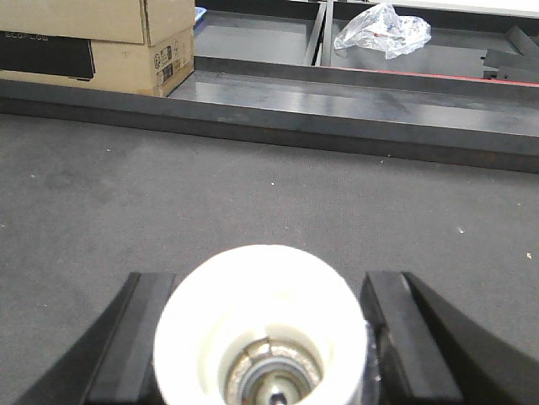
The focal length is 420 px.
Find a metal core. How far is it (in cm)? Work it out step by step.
Location: (263, 353)
Edge pixels: (228, 371), (319, 371)
Size in pixels = 319 - 228 = 91 px
Actual size: about 2.2 cm
Distance from the camera = focal length * actual size / size in pixels = 420 * 2.2 / 91 = 10.2 cm
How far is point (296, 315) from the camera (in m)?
0.110
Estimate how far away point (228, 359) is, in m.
0.103
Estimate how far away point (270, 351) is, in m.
0.107
